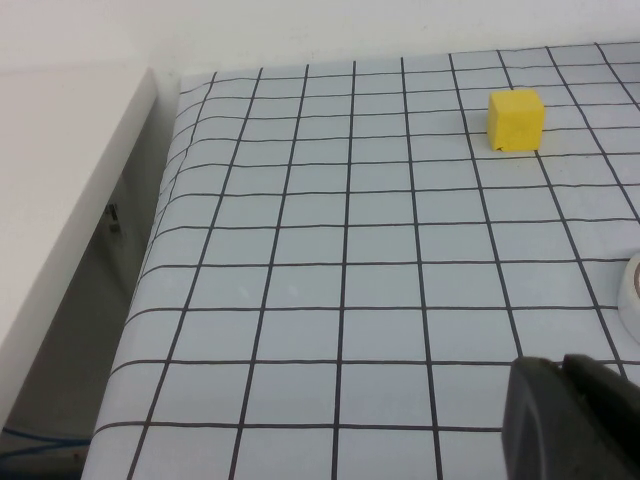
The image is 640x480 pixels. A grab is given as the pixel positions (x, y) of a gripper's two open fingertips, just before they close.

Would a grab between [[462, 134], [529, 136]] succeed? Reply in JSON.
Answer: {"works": false, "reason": "finger_hits_object"}

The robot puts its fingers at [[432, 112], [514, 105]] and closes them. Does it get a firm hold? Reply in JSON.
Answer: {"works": false, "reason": "misses"}

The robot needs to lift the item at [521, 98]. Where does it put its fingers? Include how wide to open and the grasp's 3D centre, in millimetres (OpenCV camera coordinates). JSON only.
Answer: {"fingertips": [[476, 135], [547, 130]], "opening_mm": 57, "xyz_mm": [155, -92, 500]}

